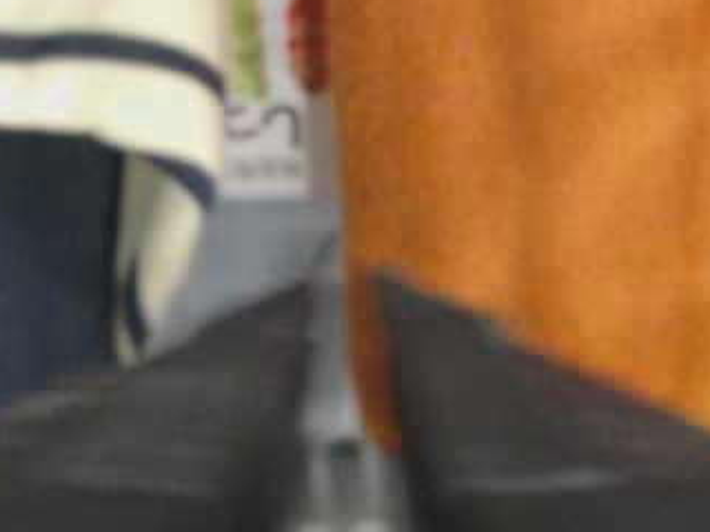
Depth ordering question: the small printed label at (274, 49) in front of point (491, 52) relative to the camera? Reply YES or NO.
NO
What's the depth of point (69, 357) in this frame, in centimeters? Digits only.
28.3
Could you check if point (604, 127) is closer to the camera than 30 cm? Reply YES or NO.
YES
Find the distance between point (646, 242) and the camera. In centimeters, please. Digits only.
24.0
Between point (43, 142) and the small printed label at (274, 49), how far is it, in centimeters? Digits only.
5.2
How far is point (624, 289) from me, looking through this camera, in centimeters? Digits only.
24.1
